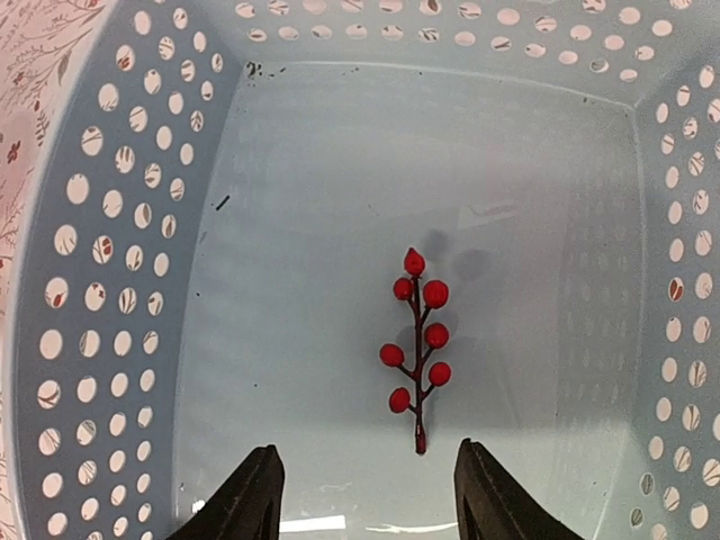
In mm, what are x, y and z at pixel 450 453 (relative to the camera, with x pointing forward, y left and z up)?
(133, -34, -71)

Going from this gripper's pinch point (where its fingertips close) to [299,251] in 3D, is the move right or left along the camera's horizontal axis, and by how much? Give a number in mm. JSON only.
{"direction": "left", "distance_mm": 25}

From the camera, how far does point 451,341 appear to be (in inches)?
5.45

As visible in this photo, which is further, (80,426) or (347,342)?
(347,342)

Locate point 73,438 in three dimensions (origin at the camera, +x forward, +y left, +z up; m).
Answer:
(0.088, 0.090, -0.053)

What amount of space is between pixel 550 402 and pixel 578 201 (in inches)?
3.20

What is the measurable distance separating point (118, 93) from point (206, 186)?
0.210 feet

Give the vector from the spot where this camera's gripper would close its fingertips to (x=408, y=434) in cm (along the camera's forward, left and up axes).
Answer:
(4.2, -1.7, -1.1)

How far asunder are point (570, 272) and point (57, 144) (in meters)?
0.178

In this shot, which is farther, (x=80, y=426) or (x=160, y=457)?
(x=160, y=457)

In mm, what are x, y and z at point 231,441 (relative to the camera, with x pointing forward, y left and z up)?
(141, 54, -72)

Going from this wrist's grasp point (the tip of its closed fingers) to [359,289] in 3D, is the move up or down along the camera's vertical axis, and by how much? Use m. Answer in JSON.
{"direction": "up", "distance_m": 0.044}

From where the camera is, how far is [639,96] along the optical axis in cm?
13.0

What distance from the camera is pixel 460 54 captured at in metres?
0.141

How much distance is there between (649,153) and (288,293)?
0.548 ft

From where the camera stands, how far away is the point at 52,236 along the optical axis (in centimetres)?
8.0

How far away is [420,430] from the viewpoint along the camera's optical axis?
13.4 cm

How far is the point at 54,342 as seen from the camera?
8.3 centimetres

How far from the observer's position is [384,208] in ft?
0.485

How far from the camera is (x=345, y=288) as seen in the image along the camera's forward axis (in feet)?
0.477

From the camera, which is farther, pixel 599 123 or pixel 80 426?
pixel 599 123

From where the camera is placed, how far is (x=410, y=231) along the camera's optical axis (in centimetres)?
14.6

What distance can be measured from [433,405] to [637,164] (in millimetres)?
138

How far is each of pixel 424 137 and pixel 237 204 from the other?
0.270 ft

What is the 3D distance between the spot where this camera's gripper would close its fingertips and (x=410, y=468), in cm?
5.0
